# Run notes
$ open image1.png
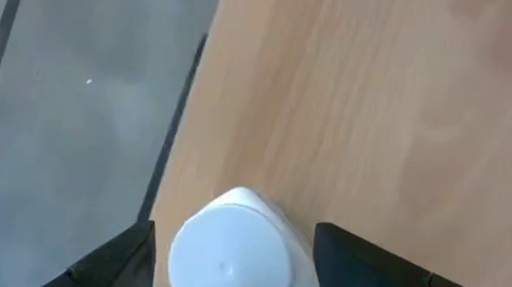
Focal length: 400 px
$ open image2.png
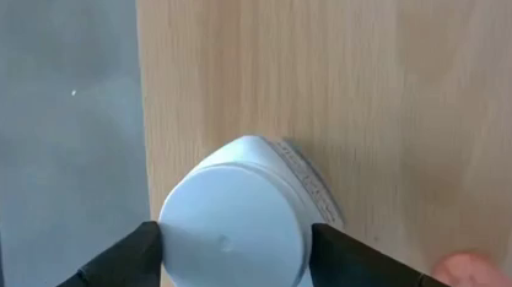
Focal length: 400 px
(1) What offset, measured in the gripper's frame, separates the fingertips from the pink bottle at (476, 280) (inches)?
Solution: The fingertips need to go 3.5 inches to the right, 1.2 inches down and 1.0 inches forward.
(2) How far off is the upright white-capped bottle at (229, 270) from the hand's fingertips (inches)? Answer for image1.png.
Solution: It's 0.6 inches.
